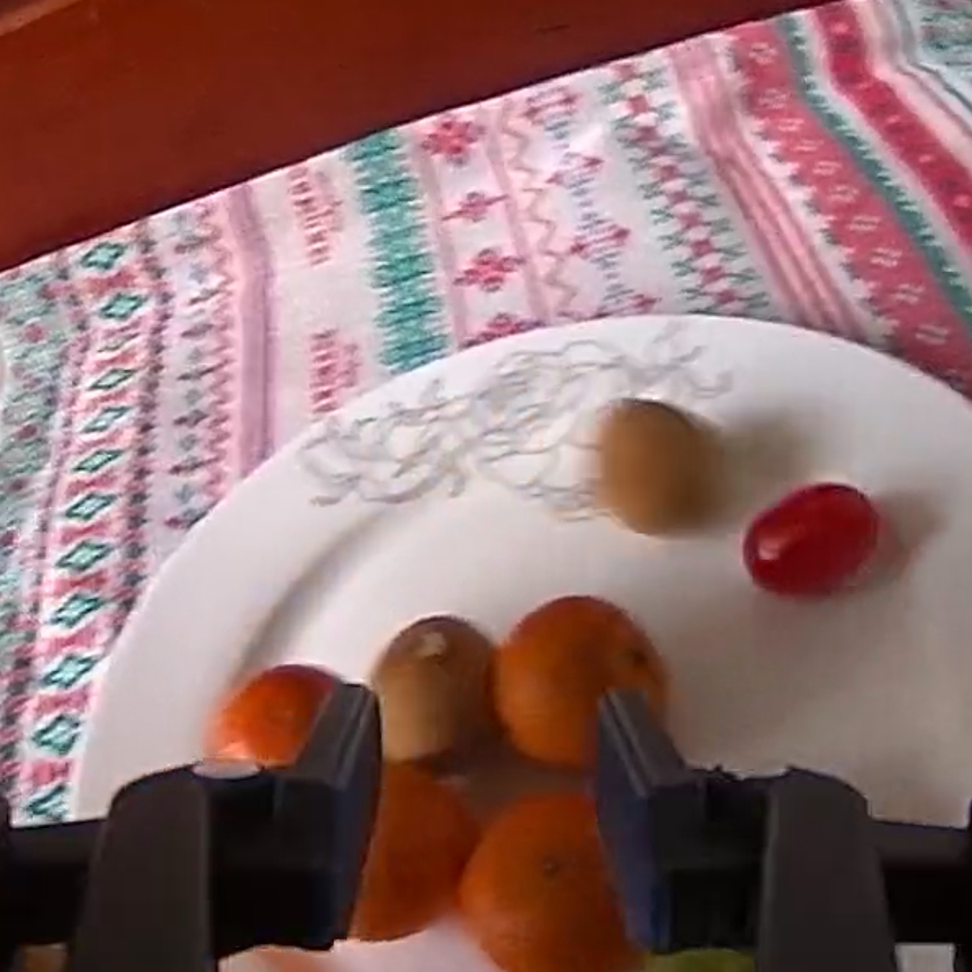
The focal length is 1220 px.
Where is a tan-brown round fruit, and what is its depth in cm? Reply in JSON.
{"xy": [431, 676], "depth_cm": 22.4}
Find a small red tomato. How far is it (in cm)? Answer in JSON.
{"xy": [814, 544], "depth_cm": 23.3}
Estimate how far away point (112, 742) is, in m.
0.254
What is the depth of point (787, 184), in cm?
34.3
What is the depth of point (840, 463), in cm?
25.6
